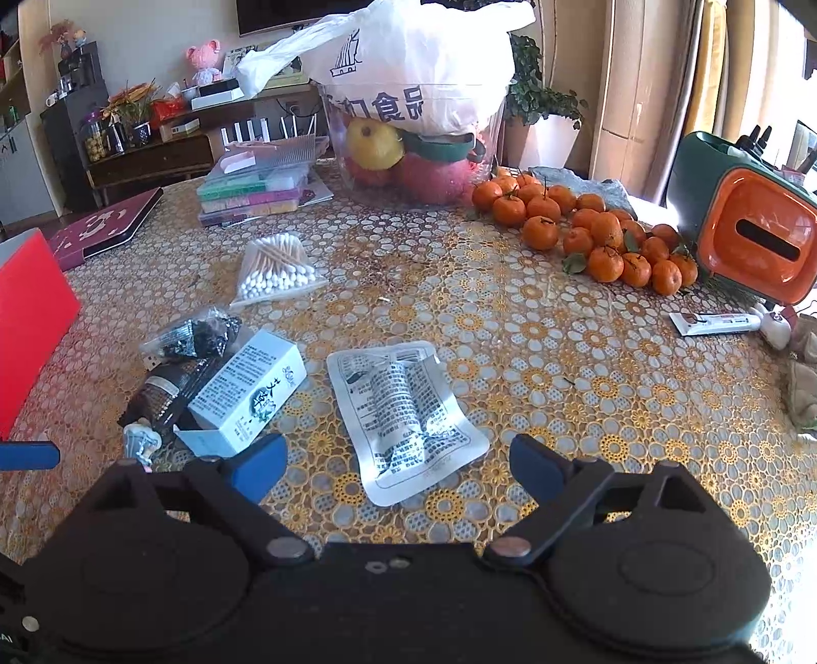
The tangerines near <583, 234> is not as close as the white printed sachet near <403, 414> to which side edge of the photo, left or right?
A: right
B: left
B
In this frame rotated by 180 degrees, is the white printed sachet near <403, 414> to the right or left of the tangerines near <583, 234>?
A: left
B: right
B
